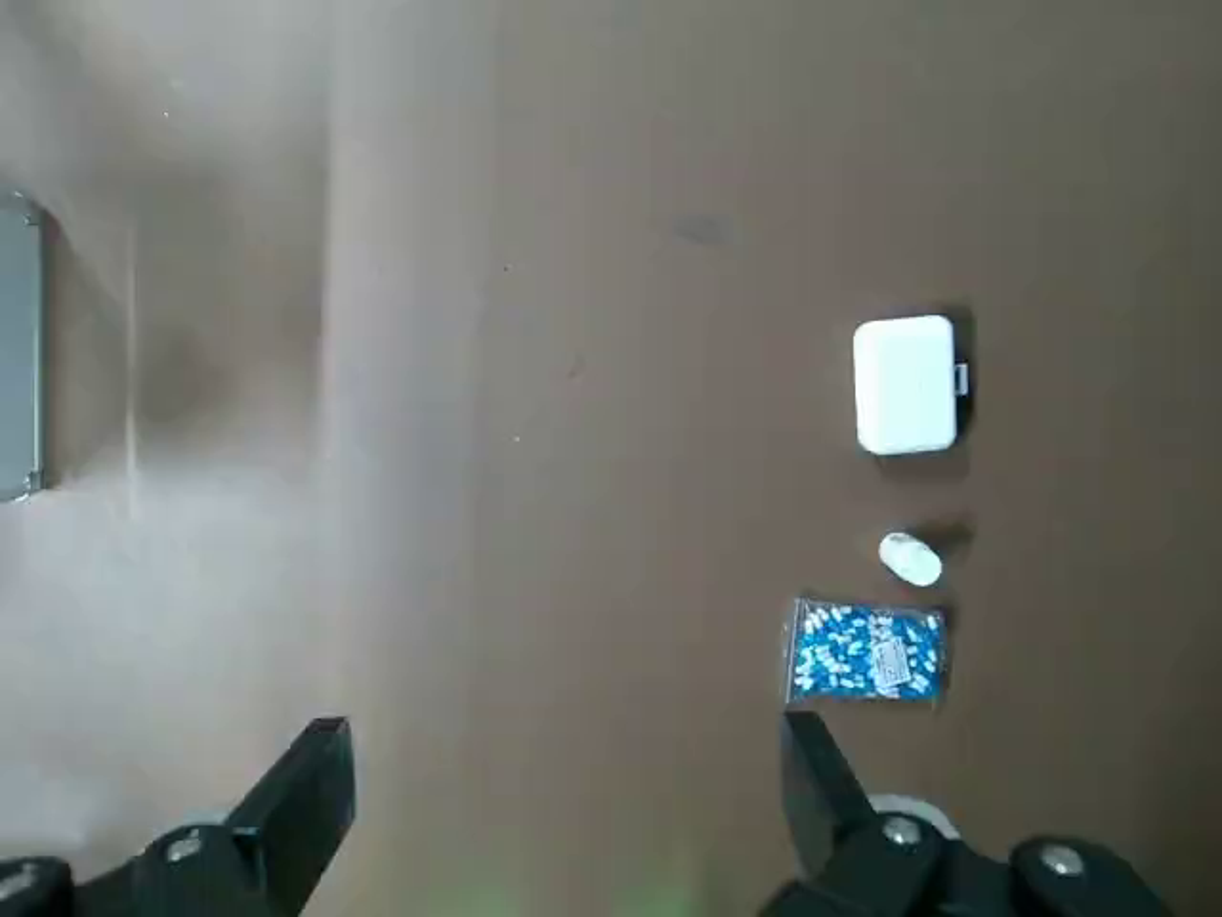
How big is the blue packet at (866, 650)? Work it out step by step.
Physical size ≈ 13.7 cm
Opposite edges: (791, 650), (946, 650)
Size in the image = 946 - 791 = 155 px
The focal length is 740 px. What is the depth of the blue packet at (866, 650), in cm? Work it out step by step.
Distance from the camera = focal length * physical size / size in the image = 740 * 13.7 / 155 = 65.4 cm
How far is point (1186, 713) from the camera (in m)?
0.664
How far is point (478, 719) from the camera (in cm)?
66.7
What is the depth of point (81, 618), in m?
0.654
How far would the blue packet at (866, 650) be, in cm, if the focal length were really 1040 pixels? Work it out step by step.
Distance from the camera = focal length * physical size / size in the image = 1040 * 13.7 / 155 = 91.9 cm
